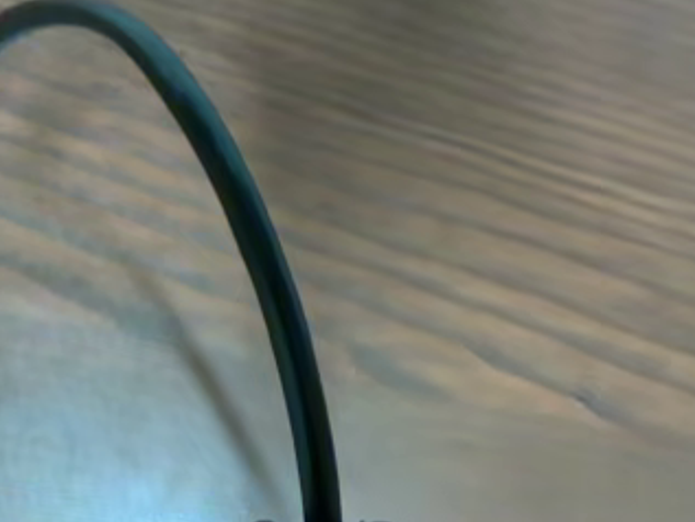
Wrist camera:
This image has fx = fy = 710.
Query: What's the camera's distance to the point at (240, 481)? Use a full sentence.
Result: Measured from the camera, the point at (240, 481) is 9.3 in away.
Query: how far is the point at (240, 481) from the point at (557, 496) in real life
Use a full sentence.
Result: In the real scene, the point at (557, 496) and the point at (240, 481) are separated by 4.6 in, point to point.
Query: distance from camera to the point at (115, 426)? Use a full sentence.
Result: The z-distance from the camera to the point at (115, 426) is 9.1 in.
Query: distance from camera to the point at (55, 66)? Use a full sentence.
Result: The range from the camera to the point at (55, 66) is 9.2 in.
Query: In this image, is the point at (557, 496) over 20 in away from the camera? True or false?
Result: false
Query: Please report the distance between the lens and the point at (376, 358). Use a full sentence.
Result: The point at (376, 358) has a depth from the camera of 9.8 in.
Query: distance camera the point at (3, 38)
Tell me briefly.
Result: The point at (3, 38) is at a depth of 9.0 in.
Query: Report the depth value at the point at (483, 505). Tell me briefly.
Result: The point at (483, 505) sits 10.0 in from the camera.
